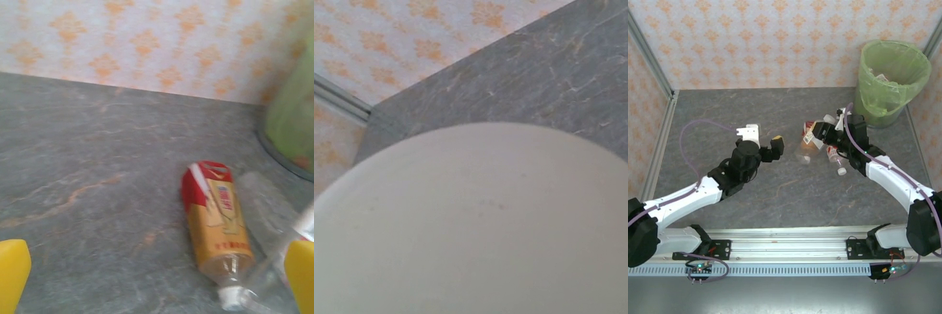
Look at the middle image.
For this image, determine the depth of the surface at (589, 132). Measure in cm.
35.9 centimetres
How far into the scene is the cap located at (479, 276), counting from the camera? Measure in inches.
2.1 inches
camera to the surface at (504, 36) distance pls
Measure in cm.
55.9 centimetres
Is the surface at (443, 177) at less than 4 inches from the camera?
Yes
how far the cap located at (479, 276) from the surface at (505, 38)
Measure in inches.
21.2 inches
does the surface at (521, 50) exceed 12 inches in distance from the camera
Yes
